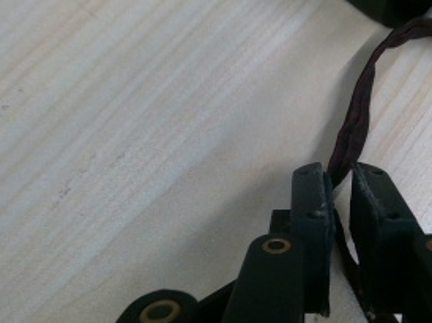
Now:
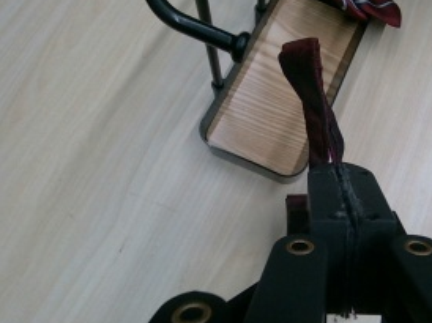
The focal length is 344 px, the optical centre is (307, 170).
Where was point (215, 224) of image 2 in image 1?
[187, 75]
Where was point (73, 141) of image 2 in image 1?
out of view
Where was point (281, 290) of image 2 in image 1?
on the gripper
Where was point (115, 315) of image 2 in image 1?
out of view
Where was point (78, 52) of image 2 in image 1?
out of view
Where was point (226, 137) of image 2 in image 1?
out of view
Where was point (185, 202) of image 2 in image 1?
[126, 2]
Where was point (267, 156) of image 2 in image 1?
out of view
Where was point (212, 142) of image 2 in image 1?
out of view
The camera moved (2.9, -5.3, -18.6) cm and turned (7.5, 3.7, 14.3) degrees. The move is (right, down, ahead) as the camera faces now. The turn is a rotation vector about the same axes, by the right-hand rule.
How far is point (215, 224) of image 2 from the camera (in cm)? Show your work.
In image 1: (187, 75)
Lens distortion: small
Without the rotation = (187, 75) rotated by (-7.5, -3.7, -14.3) degrees = (150, 155)
Parallax in y = 155 - 224 = -69 px
Pixels from centre = 155 - 170 = -15 px
Depth = (focal length * move down - pixels from centre * move ahead) / parallax = (344 * (-5.3) - (-15) * (-18.6)) / (-69) = (-1823.2 - 279) / (-69) = -2102.2 / (-69) = 30.5 cm
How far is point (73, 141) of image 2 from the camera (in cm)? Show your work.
In image 1: out of view, so can't triangulate
Estimated depth ~ 30.7 cm
